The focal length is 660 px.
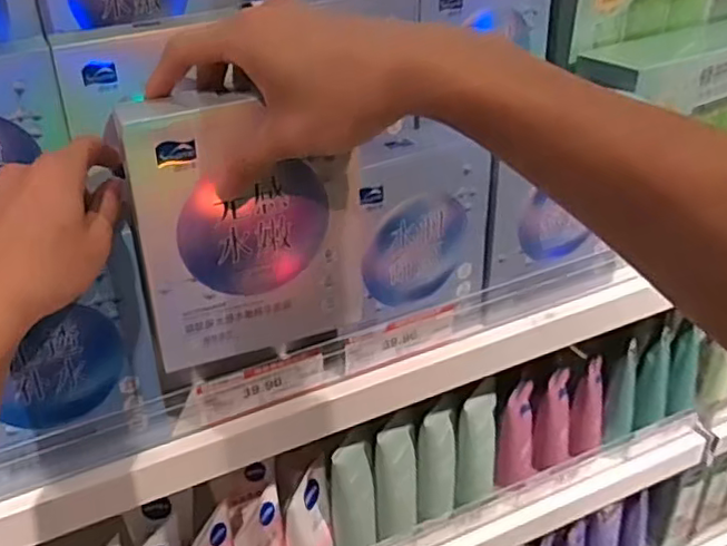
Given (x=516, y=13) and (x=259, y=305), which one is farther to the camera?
(x=516, y=13)

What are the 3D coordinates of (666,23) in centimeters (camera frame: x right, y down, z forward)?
(28.1, -24.2, 68.3)

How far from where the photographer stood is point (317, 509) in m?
0.669

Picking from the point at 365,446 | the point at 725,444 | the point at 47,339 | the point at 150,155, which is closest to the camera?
the point at 150,155

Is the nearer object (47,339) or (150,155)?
(150,155)

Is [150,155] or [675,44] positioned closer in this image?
[150,155]

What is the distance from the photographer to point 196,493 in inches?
25.48

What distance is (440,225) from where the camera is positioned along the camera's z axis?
53.0 centimetres

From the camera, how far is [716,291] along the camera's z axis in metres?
0.301

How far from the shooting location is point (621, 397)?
0.827 meters

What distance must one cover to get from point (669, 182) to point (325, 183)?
0.191 m

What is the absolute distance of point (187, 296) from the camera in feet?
1.333

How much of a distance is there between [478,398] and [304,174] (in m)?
0.391

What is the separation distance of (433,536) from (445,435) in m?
0.120

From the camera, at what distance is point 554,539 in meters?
0.950

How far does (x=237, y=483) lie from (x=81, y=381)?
286 millimetres

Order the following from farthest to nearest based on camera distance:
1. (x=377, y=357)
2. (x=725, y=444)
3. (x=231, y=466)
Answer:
(x=725, y=444), (x=377, y=357), (x=231, y=466)

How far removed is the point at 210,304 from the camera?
0.415 metres

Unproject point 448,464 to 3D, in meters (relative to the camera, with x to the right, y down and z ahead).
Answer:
(0.077, 0.191, 0.721)

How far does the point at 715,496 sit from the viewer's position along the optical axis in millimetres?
1062

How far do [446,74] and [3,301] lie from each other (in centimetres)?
23.4

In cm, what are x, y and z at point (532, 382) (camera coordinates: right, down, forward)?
(16.5, 11.0, 74.6)

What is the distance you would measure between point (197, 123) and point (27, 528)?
0.305 metres
